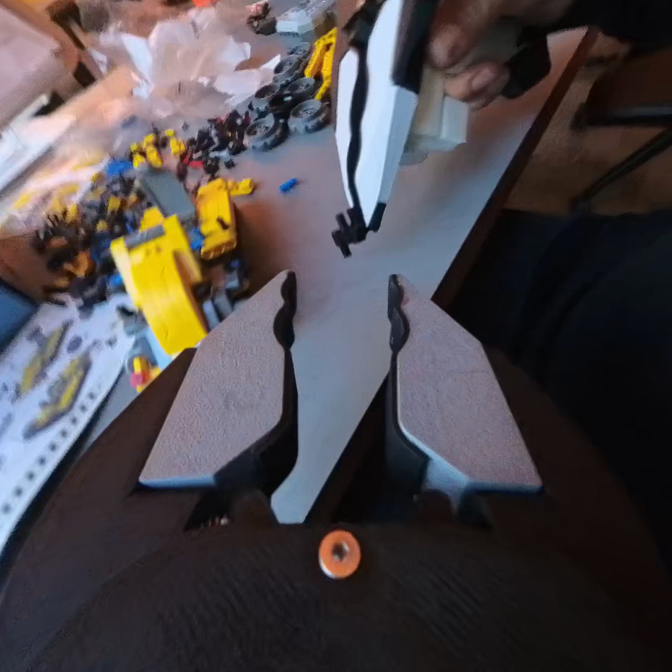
Could you check which is nearer to the camera, point [173, 355] or point [405, 106]? The nearer one is point [405, 106].
Could you check which is nearer to the camera, point [670, 438] or point [207, 408]? The nearer one is point [207, 408].
Could you check which is nearer to the camera, point [610, 431] or point [530, 242]? The nearer one is point [610, 431].
Camera-to-point [565, 384] range? Looks like 0.183 metres.
Please give distance of point [405, 106] from point [565, 384]. About 0.159 metres.
